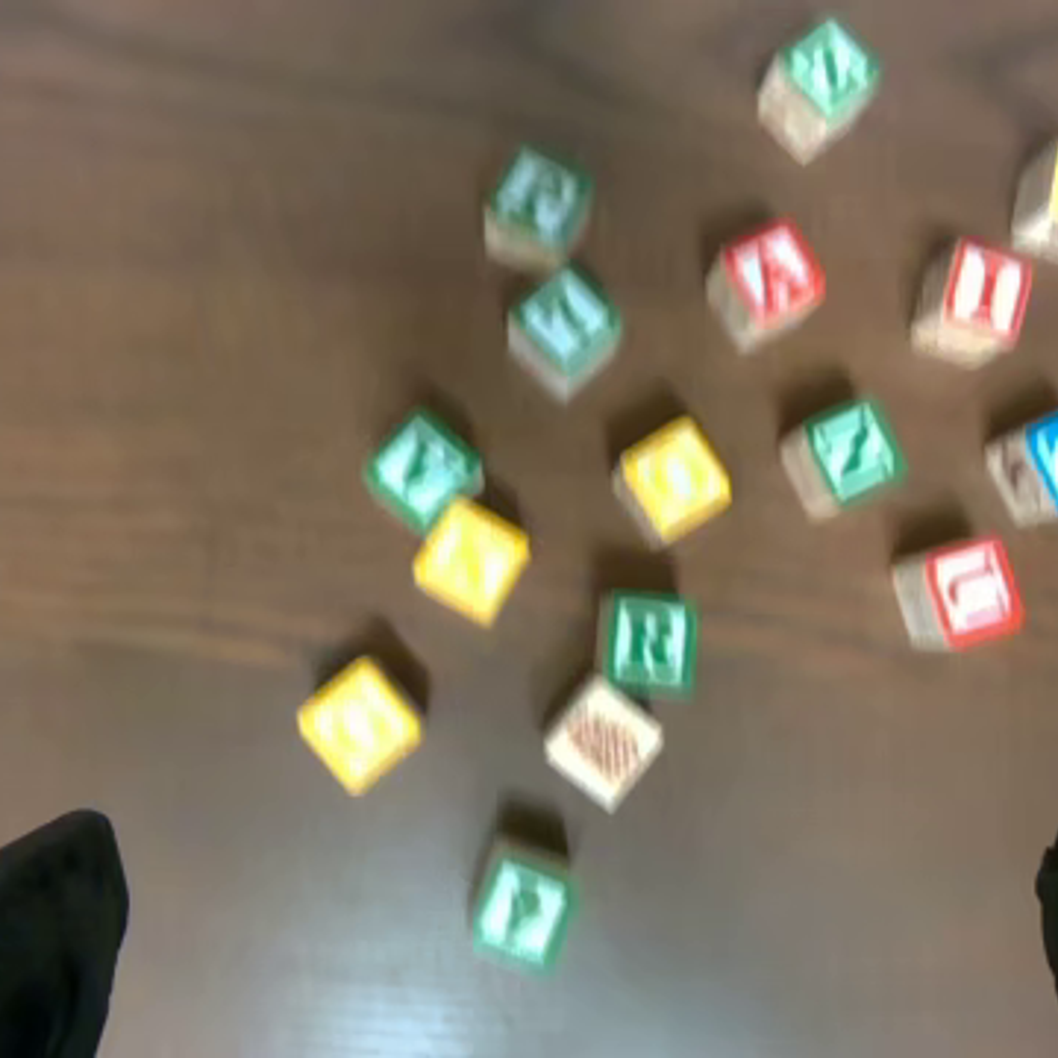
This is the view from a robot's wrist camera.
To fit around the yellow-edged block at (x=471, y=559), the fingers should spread 0.033m.
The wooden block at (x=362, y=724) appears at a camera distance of 0.314m.
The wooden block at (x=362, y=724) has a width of 0.034m.
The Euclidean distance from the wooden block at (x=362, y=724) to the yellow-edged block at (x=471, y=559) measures 0.065m.
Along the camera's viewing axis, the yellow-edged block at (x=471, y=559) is 0.322m out.
